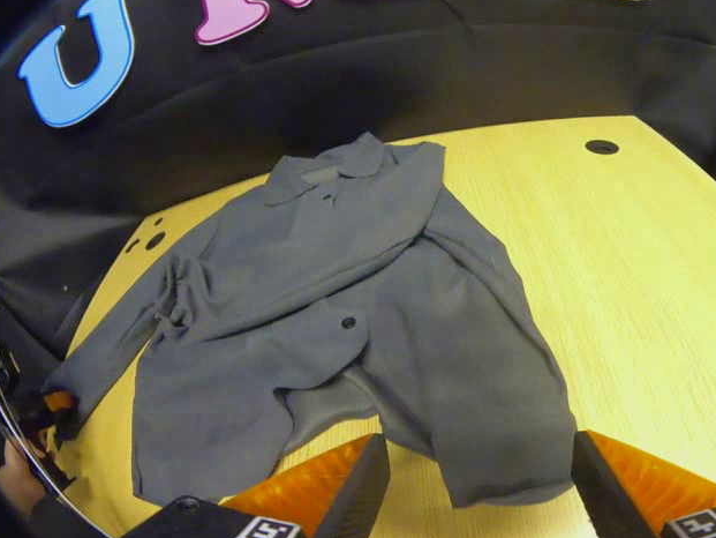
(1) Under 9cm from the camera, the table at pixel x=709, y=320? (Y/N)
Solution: N
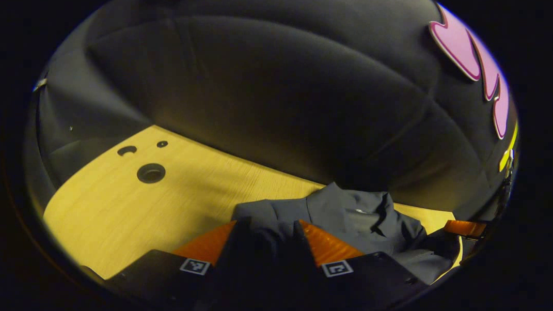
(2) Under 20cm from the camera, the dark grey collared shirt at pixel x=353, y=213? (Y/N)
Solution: N
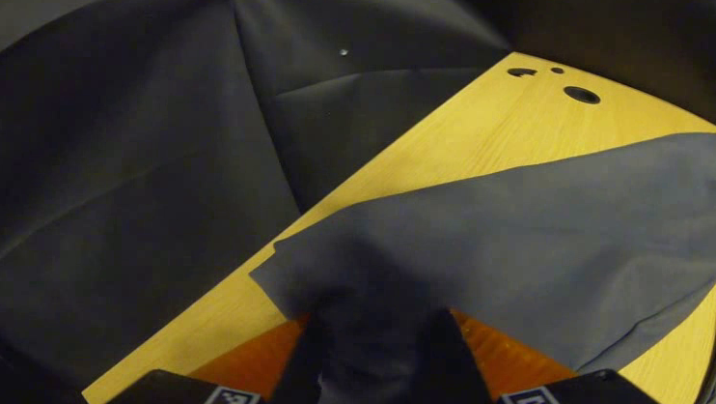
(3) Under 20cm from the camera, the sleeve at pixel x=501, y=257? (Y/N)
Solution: Y
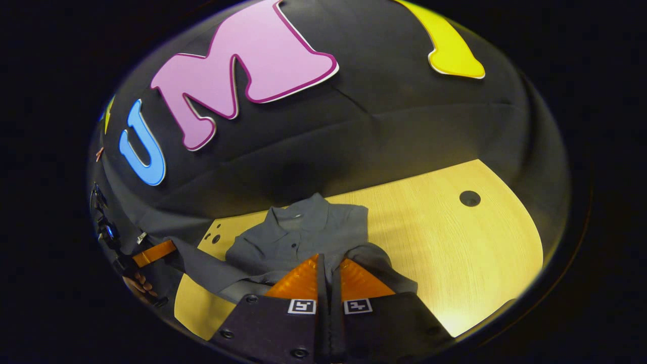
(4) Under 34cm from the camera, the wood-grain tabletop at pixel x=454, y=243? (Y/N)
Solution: Y
